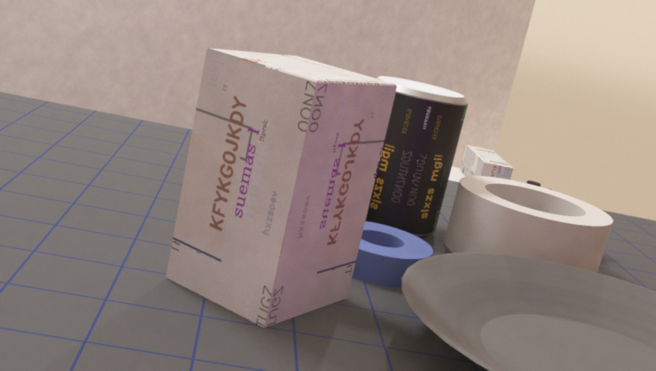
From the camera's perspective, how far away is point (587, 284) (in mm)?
534

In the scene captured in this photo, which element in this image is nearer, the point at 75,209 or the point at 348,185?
the point at 348,185

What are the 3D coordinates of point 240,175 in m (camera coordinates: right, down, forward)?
(-0.043, -0.005, 0.406)

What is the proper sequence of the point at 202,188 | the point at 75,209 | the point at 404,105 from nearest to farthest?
1. the point at 202,188
2. the point at 75,209
3. the point at 404,105

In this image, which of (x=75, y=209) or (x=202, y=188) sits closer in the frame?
(x=202, y=188)

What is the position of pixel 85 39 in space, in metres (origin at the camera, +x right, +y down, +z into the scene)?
(-1.155, -0.698, 3.918)

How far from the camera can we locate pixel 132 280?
429 mm

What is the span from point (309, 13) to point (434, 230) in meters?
4.191

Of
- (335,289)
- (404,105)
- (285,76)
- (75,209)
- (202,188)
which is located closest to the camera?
(285,76)

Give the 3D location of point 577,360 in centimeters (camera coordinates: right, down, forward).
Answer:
(13.4, 9.4, 44.3)

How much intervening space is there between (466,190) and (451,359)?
0.202 m

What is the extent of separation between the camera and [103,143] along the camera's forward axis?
27.46 inches

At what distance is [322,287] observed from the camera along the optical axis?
0.442m

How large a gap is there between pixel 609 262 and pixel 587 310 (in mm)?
177

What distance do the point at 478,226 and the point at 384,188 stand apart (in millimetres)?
73

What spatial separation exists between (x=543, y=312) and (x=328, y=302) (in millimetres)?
142

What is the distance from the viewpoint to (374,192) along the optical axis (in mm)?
606

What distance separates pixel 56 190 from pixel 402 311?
24.6 centimetres

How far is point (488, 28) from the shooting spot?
568.8cm

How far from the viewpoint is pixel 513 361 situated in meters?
0.423

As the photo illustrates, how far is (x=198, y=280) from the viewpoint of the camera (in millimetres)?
428

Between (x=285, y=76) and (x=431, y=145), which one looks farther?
(x=431, y=145)

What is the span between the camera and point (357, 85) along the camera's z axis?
40.7cm
